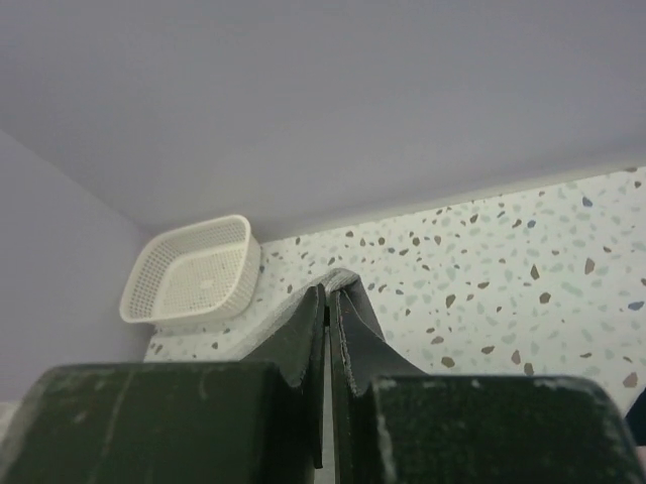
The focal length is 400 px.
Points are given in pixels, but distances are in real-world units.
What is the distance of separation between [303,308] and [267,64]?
547 mm

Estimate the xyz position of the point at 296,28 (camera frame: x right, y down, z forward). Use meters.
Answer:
(-0.047, -0.294, 0.527)

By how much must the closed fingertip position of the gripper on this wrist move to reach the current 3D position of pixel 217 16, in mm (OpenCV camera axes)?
(-150, -327, 374)

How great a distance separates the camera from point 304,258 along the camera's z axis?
85.5 cm

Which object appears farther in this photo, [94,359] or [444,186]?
[94,359]

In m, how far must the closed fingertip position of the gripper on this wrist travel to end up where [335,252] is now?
0.675

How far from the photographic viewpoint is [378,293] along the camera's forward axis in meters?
0.727

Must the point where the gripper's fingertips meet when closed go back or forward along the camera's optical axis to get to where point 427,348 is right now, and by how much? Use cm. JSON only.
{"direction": "forward", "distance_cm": 48.7}

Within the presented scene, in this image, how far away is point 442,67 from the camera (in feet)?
1.816

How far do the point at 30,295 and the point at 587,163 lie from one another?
3.462ft

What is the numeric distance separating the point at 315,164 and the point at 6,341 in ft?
2.159

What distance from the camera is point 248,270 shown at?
2.730 ft

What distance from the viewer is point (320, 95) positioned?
2.013 ft

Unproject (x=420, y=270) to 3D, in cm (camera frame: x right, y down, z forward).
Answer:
(16.0, 4.0, 71.4)

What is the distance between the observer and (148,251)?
1.003 meters

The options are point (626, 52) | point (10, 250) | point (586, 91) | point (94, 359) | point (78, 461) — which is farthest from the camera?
point (94, 359)

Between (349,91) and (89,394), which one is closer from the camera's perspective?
(89,394)

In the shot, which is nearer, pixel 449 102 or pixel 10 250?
pixel 449 102

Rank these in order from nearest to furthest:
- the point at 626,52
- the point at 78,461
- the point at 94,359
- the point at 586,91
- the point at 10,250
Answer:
the point at 78,461
the point at 626,52
the point at 586,91
the point at 10,250
the point at 94,359

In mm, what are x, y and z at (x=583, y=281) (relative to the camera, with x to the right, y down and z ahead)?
(374, 50, 581)

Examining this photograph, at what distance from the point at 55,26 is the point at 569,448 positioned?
75.2 centimetres

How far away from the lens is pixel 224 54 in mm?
570

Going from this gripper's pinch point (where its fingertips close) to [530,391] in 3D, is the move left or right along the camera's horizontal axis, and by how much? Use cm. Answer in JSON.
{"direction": "right", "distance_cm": 1.8}

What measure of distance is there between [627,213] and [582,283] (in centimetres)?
13.7

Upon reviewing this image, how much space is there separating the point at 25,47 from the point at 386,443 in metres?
0.802

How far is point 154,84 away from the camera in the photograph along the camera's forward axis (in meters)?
0.628

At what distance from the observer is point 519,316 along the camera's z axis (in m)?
0.597
